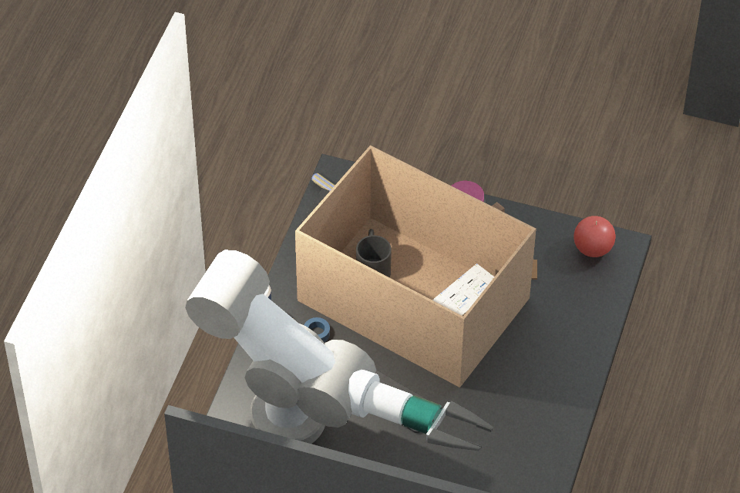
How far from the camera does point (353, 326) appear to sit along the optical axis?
181.57 inches

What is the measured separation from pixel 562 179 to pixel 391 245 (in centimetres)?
108.4

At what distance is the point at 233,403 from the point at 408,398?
1.358ft

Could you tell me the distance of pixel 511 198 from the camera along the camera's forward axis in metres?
5.698

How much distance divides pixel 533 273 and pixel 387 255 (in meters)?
0.295

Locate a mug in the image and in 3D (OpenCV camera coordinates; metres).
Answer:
(375, 253), at (0.010, 0.013, 4.710)

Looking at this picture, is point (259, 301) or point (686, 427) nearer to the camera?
point (259, 301)

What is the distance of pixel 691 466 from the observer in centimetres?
522.1

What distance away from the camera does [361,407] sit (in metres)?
4.290

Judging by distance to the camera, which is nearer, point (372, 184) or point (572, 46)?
point (372, 184)

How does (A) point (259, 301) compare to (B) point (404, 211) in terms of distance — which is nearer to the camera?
(A) point (259, 301)

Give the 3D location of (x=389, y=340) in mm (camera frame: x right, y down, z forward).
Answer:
(38, 182, 4569)

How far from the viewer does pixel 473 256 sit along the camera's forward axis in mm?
4679

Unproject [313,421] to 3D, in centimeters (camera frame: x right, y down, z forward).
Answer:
(-10.7, 33.1, 444.7)

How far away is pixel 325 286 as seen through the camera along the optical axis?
4.569 m

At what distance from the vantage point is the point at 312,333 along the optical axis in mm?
4335

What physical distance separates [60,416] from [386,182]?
0.788 metres

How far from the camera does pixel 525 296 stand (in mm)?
4643
